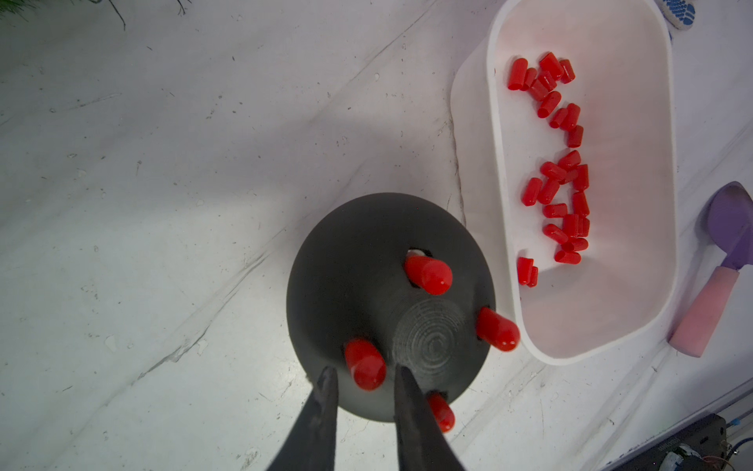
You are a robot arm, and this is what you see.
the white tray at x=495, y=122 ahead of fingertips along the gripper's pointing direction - 11.4 cm
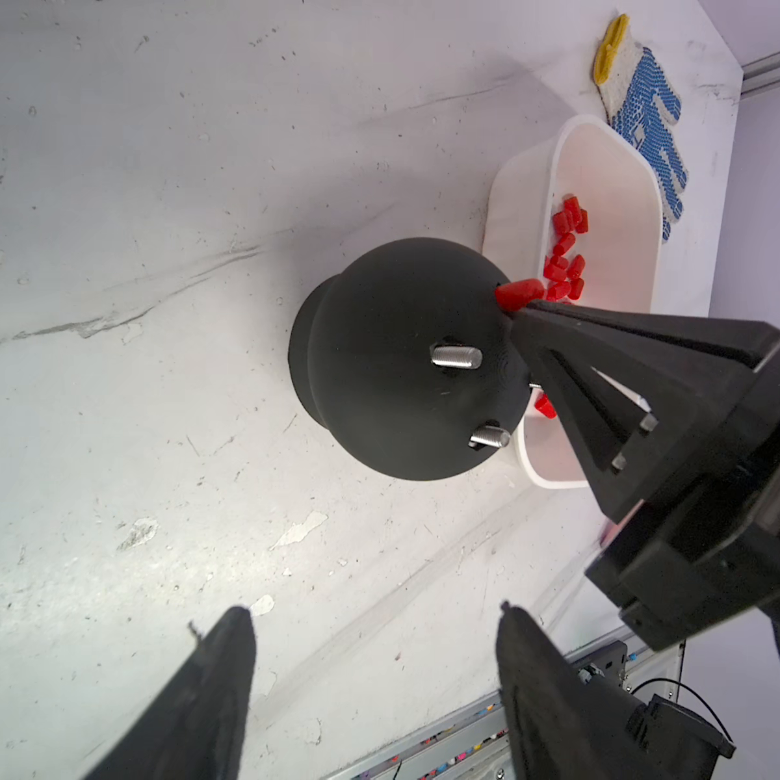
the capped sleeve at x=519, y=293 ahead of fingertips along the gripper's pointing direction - 11.9 cm
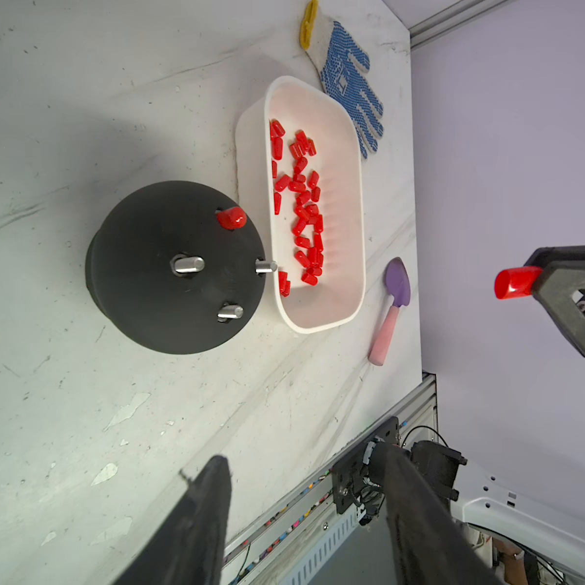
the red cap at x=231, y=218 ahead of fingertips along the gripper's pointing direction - 13.7 cm
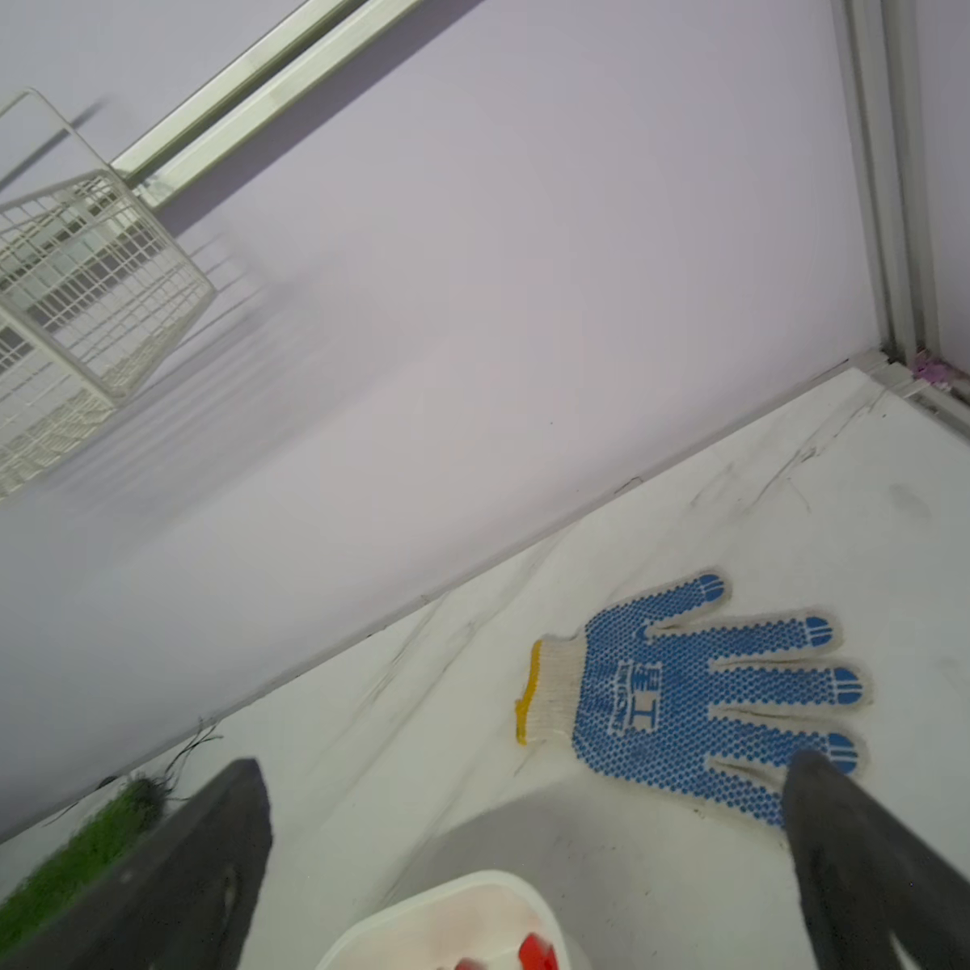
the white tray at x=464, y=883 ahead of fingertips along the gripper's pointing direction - 10.0 cm
